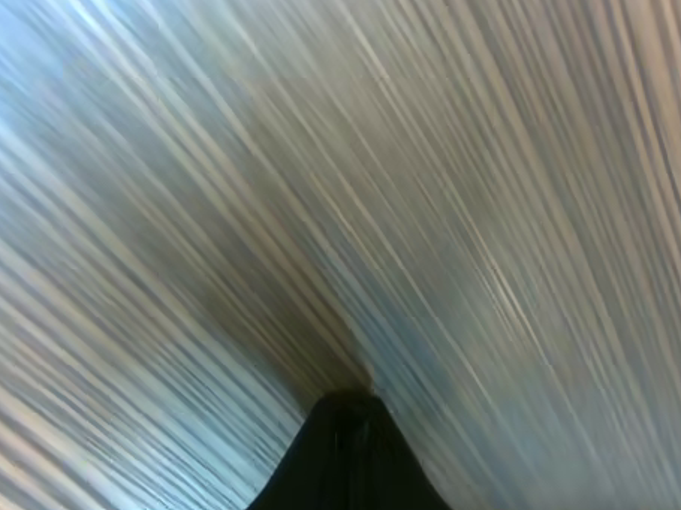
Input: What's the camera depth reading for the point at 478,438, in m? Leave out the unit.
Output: 0.108
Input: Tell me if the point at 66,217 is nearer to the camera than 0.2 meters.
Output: Yes
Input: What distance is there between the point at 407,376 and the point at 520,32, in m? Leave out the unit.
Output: 0.066
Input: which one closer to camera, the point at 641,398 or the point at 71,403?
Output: point at 71,403
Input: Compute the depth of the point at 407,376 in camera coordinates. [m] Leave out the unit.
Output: 0.098
